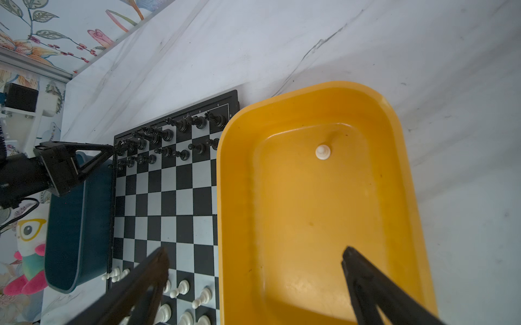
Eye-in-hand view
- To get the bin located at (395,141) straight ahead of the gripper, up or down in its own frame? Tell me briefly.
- Go up.
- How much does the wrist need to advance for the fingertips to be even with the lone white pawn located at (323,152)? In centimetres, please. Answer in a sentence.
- Projected onto the approach axis, the distance from the fingertips to the lone white pawn located at (323,152) comes to 11.1 centimetres.
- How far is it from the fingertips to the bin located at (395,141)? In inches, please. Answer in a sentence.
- Measured from the fingertips, the bin located at (395,141) is 4.7 inches away.
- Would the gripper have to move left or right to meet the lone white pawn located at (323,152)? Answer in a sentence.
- The lone white pawn located at (323,152) lies to the gripper's right.
